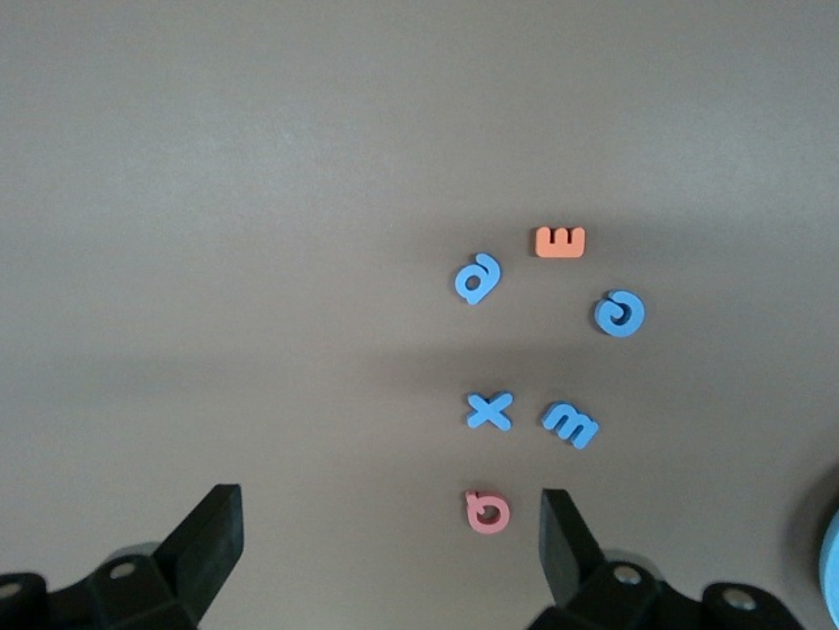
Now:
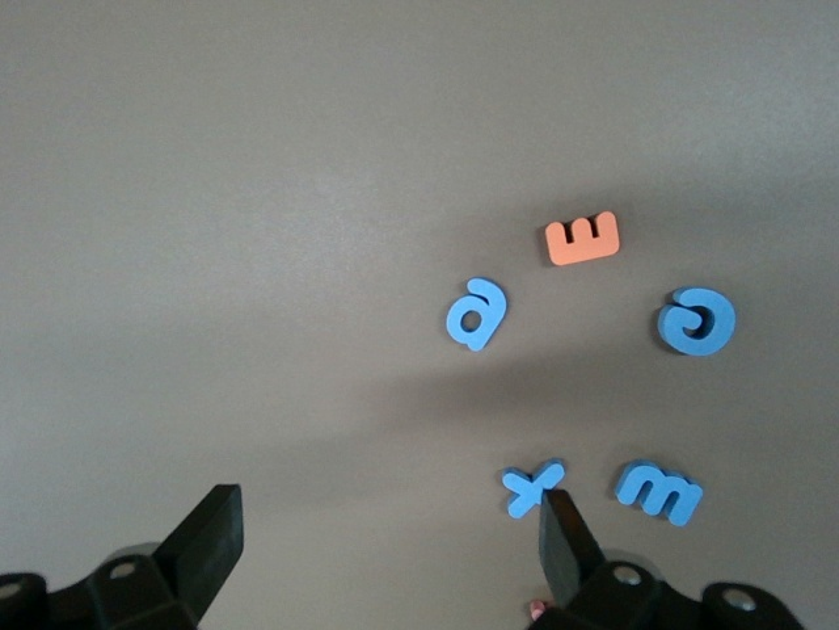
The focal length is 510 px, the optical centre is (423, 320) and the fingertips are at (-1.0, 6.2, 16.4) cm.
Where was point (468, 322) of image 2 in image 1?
[470, 283]
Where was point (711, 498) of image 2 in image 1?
[603, 433]
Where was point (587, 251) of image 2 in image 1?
[561, 251]
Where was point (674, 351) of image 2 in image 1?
[601, 330]
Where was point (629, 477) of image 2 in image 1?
[554, 411]
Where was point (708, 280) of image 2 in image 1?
[633, 288]
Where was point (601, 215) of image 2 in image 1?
[576, 229]
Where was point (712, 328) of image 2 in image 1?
[628, 320]
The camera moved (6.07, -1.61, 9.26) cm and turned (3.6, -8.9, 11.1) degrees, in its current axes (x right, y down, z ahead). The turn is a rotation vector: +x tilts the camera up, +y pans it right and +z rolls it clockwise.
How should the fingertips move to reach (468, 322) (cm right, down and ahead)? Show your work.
Same point in image 1: (470, 283)
Lens distortion: small
Without the rotation = (470, 283) rotated by (-3.6, 8.9, -11.1) degrees = (546, 298)
Shift in x = 546 - 468 = 78 px
Pixels from centre = 546 - 423 = 123 px
Depth = (focal length · move right - pixels from centre · move ahead) / shift = (510 · 6.07 - 123 · 9.26) / 78 = (3095.7 - 1138.98) / 78 = 1956.72 / 78 = 25.1 cm
Right of the camera = (x - centre x) · depth / focal length = (468 - 423) · 25.1 / 510 = 2.2 cm
Down from the camera = (y - centre y) · depth / focal length = (322 - 320) · 25.1 / 510 = 0.1 cm
Offset = (right, down, depth) - fingertips = (2.2, 0.1, 25.1) - (-1.0, 6.2, 16.4) = (3.2, -6.1, 8.7) cm
Between the fingers? no
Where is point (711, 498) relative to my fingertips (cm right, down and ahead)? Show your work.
Same point in image 1: (603, 433)
Lens distortion: small
Without the rotation = (603, 433) rotated by (-3.6, 8.9, -11.1) degrees = (725, 428)
Shift in y = 428 - 498 = -70 px
Pixels from centre = 428 - 320 = 108 px
Depth = (focal length · move down - pixels from centre · move ahead) / shift = (510 · (-1.61) - 108 · 9.26) / (-70) = (-821.1 - 1000.08) / (-70) = -1821.18 / (-70) = 26.0 cm
Right of the camera ≈ 14.8 cm
Down from the camera ≈ 9.2 cm
Offset = (right, down, depth) - fingertips = (14.8, 9.2, 26.0) - (-1.0, 6.2, 16.4) = (15.8, 3.0, 9.6) cm
Between the fingers? no
